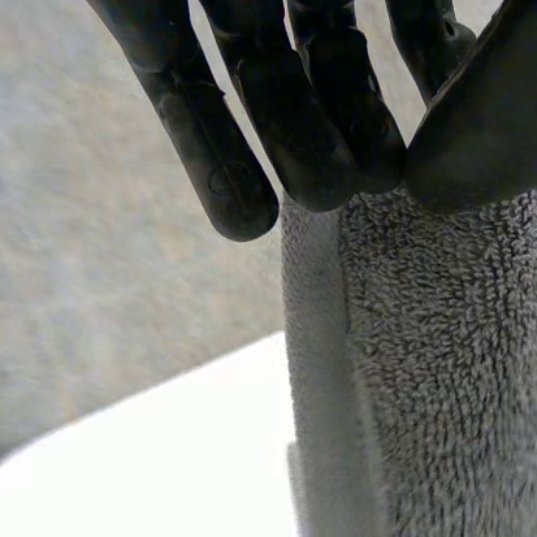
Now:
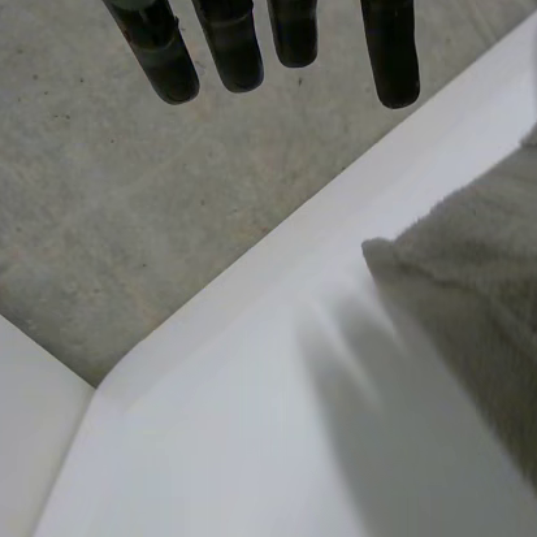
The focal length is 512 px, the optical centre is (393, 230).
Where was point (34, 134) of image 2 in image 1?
[42, 236]
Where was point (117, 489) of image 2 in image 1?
out of view
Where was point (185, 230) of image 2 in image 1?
[130, 345]
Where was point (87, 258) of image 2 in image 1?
[37, 346]
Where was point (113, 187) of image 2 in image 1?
[86, 294]
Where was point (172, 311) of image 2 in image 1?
[89, 411]
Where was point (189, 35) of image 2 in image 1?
[196, 198]
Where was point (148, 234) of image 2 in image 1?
[98, 340]
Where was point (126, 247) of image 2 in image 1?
[74, 346]
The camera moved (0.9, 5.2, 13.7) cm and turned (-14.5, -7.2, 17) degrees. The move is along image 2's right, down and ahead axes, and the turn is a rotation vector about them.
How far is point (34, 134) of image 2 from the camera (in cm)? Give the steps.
Match in image 1: (42, 236)
Lens distortion: small
Corrected for the turn = (42, 236) rotated by (14.5, 7.2, -17) degrees = (125, 198)
Parallax in x = 125 − 34 = 91 px
Pixels from centre = 125 − 393 = -268 px
Depth = (focal length × move right − pixels from centre × move ahead) / parallax = (512 × 0.9 − (-268) × 13.7) / 91 = (460.8 − (-3671.6)) / 91 = 4132.4 / 91 = 45.4 cm
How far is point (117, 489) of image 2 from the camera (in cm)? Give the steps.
Match in image 1: out of view, so can't triangulate
Depth ≈ 29.5 cm
